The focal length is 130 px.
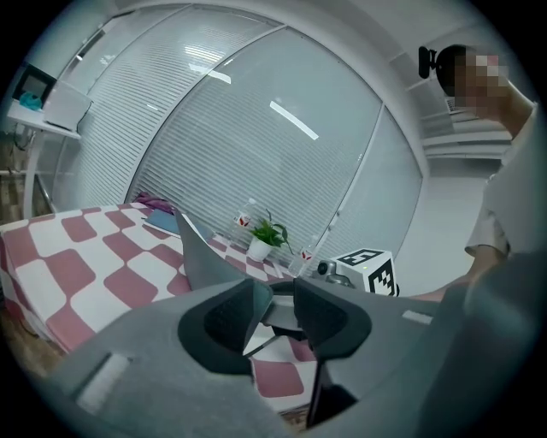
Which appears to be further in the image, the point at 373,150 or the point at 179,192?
the point at 373,150

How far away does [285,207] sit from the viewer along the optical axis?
0.68m

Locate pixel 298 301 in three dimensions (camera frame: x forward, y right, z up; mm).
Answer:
(88, 20, -64)

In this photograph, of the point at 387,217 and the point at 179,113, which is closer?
the point at 179,113

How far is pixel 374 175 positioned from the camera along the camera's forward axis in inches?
31.73

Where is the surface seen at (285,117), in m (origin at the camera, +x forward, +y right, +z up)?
(0.597, 0.065, 0.547)

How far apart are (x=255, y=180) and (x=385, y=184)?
3.460 ft

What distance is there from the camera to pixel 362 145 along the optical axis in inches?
29.12

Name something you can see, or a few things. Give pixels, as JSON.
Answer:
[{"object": "raised cover", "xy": [201, 256]}]

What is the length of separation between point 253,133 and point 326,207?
22.71 inches

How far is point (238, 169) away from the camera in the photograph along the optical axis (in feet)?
1.95

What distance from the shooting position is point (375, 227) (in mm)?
894

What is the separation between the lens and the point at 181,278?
0.23m

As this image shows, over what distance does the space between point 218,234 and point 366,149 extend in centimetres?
111.4

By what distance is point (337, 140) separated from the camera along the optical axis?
2.256 feet

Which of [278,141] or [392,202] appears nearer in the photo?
[278,141]

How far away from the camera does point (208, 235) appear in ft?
1.67

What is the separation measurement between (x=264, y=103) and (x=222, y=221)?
673mm
